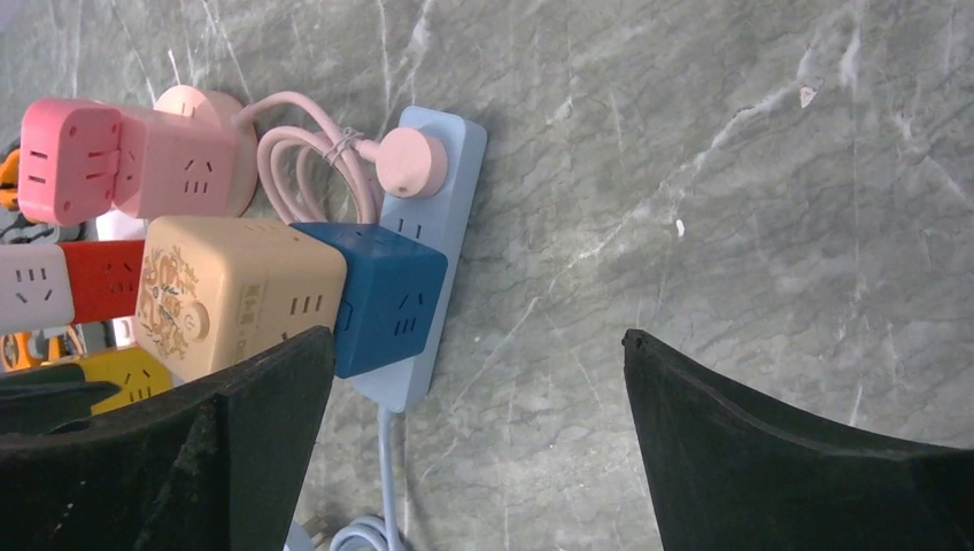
The plug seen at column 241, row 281 remains still. In the picture, must the pink round socket travel down or up to get to it?
Answer: down
Does going left move the gripper toward the plug?
Answer: Yes.
What horizontal direction, left or right, takes the pink round socket to the plug in this picture?
Answer: left
